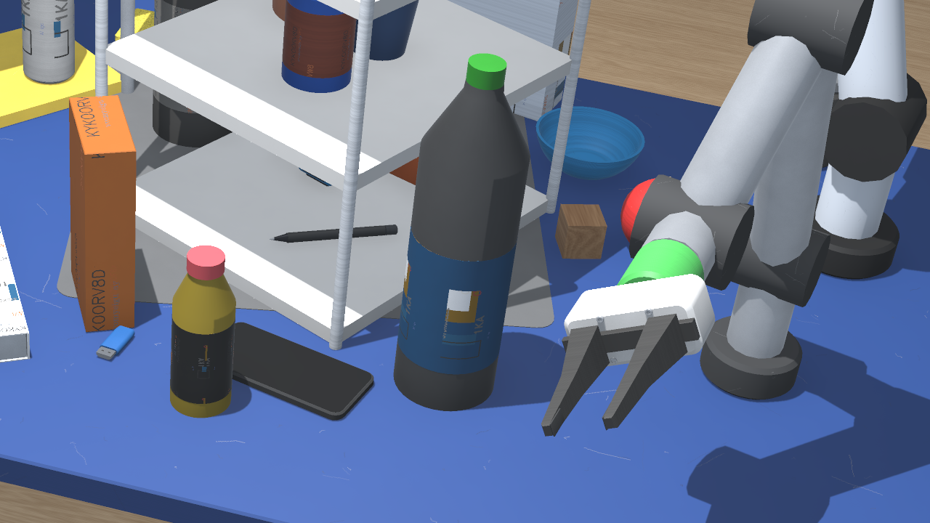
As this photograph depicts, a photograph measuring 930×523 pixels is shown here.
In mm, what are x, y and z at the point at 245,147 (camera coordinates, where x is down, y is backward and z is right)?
(-115, -1770, -222)

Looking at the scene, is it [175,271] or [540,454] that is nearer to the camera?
[540,454]

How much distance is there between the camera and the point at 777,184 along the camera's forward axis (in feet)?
4.576

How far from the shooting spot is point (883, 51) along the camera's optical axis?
1.620 meters

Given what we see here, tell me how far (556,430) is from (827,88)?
0.402m

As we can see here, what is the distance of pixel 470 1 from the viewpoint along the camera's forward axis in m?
1.878

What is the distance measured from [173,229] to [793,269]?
573mm

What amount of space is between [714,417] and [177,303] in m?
0.475

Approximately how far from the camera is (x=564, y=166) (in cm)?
179.7

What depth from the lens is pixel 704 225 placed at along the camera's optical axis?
1.254 meters

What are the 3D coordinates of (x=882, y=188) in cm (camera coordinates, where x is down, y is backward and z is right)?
(-7.1, -169.7, 40.4)

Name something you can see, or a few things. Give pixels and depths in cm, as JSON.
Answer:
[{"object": "phone", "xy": [297, 373], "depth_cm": 149.2}, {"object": "pen", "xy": [335, 233], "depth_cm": 164.6}]

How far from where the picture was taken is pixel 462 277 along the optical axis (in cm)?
140.8

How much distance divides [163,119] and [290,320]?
1.078ft

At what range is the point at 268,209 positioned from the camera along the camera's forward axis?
5.516 feet

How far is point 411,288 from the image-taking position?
1.441m

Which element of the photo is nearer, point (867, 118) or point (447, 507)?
point (447, 507)

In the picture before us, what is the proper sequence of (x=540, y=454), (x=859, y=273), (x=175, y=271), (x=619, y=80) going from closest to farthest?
1. (x=540, y=454)
2. (x=175, y=271)
3. (x=859, y=273)
4. (x=619, y=80)
